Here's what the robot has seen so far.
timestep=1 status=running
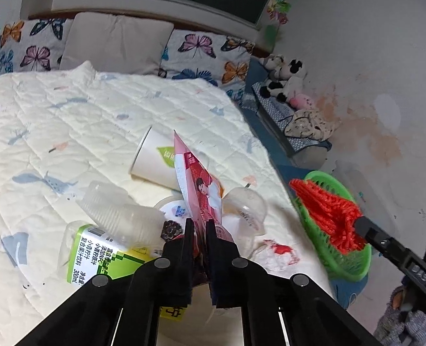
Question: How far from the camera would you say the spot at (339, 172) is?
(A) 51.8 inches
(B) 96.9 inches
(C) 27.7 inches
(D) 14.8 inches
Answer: (C)

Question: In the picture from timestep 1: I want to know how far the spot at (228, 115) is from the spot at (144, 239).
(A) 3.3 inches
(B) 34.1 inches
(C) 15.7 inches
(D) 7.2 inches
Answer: (C)

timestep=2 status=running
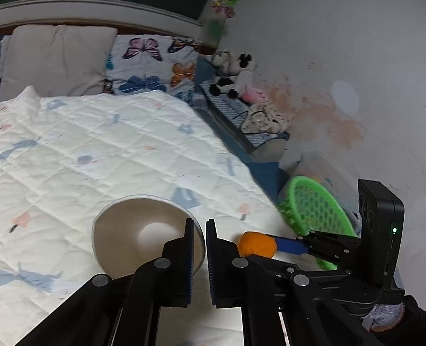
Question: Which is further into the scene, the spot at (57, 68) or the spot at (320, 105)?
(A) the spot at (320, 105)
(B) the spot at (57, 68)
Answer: (A)

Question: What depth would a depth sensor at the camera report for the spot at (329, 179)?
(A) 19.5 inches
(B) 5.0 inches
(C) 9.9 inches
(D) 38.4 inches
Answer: (D)

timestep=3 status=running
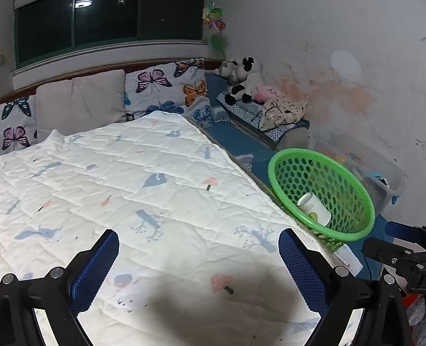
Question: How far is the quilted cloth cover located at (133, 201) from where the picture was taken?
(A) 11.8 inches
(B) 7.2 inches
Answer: (A)

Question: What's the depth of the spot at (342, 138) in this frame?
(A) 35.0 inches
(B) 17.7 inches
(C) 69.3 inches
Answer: (A)

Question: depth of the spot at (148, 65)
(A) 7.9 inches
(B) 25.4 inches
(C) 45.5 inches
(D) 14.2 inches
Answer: (C)

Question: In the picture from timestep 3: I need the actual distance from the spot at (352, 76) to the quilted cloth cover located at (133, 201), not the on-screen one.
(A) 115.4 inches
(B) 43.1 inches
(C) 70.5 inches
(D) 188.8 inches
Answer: (B)

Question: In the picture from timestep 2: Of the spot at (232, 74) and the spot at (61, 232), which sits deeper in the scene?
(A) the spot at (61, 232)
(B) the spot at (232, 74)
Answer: (B)

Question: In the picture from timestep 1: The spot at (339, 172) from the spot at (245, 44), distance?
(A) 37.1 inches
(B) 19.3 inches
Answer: (A)

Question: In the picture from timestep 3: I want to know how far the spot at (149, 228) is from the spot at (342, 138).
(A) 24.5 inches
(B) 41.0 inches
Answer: (B)

